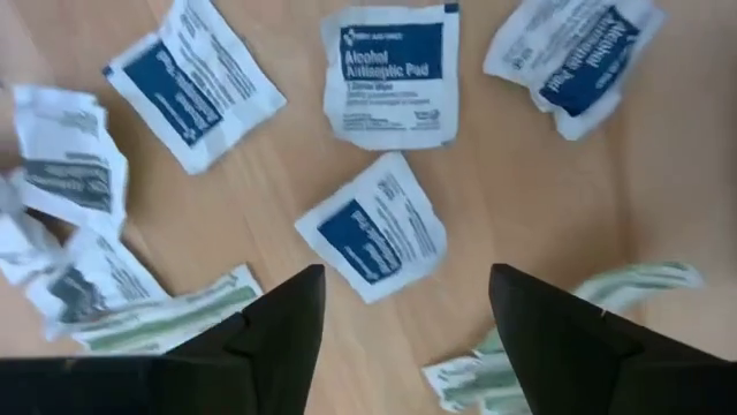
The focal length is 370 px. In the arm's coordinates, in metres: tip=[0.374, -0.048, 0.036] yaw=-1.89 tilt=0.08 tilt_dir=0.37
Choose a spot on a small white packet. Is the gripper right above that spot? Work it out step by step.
Small white packet: pixel (372, 229)
Where the gripper would land: (402, 231)
Error right in the picture ≈ -0.012 m
Error up in the picture ≈ 0.000 m
Picture right, in the arm's axes = (cos(yaw), sin(yaw)) = (cos(-1.89), sin(-1.89)) = (-0.314, -0.949)
Picture up, in the arm's axes = (-sin(yaw), cos(yaw)) = (0.949, -0.314)
Move = error right × picture right + error up × picture up = -0.012 × (-0.314, -0.949) + 0.000 × (0.949, -0.314) = (0.004, 0.011) m
New position = tip + move = (0.374, -0.048) + (0.004, 0.011) = (0.378, -0.037) m
Distance to move = √(0.004² + 0.011²) = 0.012 m
Lined up (within 0.02 m)? 0.012 < 0.02, so yes
